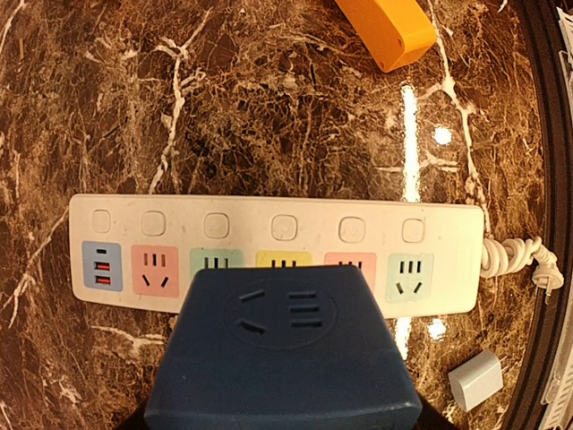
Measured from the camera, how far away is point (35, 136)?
0.214m

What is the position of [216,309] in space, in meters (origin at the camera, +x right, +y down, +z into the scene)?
(-0.017, 0.026, 0.081)

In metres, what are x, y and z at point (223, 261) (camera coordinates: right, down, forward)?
(-0.034, 0.028, 0.187)

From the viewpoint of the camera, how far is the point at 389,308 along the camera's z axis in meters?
0.188

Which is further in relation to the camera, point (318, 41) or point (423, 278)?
point (318, 41)

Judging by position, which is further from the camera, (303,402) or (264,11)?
(264,11)

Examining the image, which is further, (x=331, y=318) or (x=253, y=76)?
(x=253, y=76)

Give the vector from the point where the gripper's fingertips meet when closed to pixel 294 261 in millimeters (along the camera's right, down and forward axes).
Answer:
(7, -26, 95)

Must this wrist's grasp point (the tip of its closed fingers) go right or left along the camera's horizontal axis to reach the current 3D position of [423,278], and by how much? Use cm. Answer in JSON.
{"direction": "right", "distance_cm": 9.4}

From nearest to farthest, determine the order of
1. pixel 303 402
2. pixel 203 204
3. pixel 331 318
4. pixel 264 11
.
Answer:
1. pixel 303 402
2. pixel 331 318
3. pixel 203 204
4. pixel 264 11

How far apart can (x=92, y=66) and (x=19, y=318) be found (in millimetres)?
253

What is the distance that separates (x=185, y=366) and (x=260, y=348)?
18 millimetres

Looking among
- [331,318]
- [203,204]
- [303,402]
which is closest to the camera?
[303,402]

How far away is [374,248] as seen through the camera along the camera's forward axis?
0.612 feet

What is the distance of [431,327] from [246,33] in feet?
0.914

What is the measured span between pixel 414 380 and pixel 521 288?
0.131m

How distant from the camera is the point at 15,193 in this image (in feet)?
0.708

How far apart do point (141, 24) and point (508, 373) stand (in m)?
0.476

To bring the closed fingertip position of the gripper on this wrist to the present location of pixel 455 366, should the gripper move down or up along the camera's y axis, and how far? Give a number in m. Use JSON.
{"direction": "down", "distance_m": 0.081}

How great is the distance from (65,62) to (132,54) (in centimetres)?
7.6

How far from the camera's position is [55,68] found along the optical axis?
0.212 meters

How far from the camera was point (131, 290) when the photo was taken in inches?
7.39

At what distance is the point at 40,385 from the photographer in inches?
8.76

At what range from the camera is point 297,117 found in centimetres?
21.4

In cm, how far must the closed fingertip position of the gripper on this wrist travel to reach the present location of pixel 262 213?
11.0

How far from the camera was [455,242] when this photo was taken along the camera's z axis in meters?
0.186

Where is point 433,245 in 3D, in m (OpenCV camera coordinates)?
(0.103, 0.020, 0.186)
